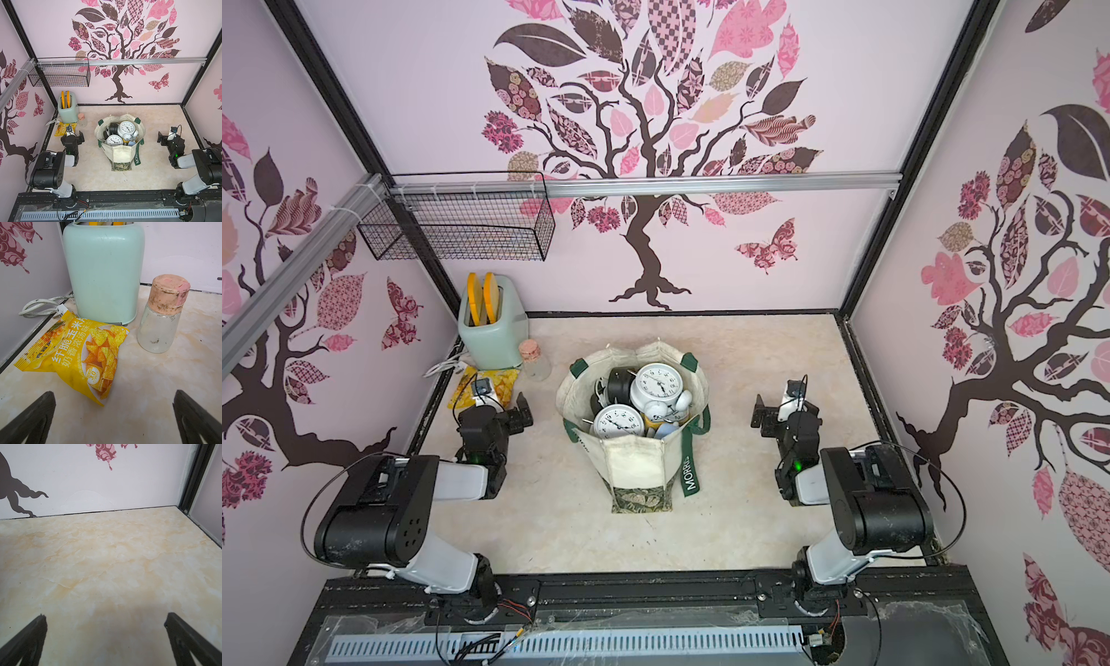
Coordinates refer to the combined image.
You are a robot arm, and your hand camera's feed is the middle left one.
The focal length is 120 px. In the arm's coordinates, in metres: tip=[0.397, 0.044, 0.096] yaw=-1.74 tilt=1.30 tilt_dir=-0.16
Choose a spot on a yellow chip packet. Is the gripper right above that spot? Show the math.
Yellow chip packet: pixel (79, 355)
Going straight down, the gripper lands at: (112, 425)
Offset right in the picture ≈ -0.046 m
Offset up in the picture ≈ 0.068 m
Picture right, in the arm's axes = (cos(yaw), sin(yaw)) = (cos(-1.74), sin(-1.74)) = (-0.168, -0.986)
Picture up, in the arm's axes = (-sin(yaw), cos(yaw)) = (0.986, -0.168)
Move = offset right × picture right + offset up × picture up = -0.046 × (-0.168, -0.986) + 0.068 × (0.986, -0.168) = (0.075, 0.034) m
Target = tip + move = (0.397, 0.044) + (0.075, 0.034) = (0.472, 0.078) m
Distance to move = √(0.075² + 0.034²) = 0.082 m
Lined up (within 0.02 m)? 0.082 ≥ 0.02, so no
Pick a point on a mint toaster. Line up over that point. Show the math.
Mint toaster: pixel (102, 275)
Going straight down, the gripper lands at: (112, 425)
Offset right in the picture ≈ -0.015 m
Offset up in the picture ≈ 0.154 m
Picture right, in the arm's axes = (cos(yaw), sin(yaw)) = (cos(-1.74), sin(-1.74)) = (-0.168, -0.986)
Picture up, in the arm's axes = (-sin(yaw), cos(yaw)) = (0.986, -0.168)
Move = offset right × picture right + offset up × picture up = -0.015 × (-0.168, -0.986) + 0.154 × (0.986, -0.168) = (0.154, -0.011) m
Target = tip + move = (0.397, 0.044) + (0.154, -0.011) = (0.551, 0.033) m
Distance to move = √(0.154² + (-0.011)²) = 0.154 m
Lined up before moving (within 0.02 m)? 0.154 ≥ 0.02, so no
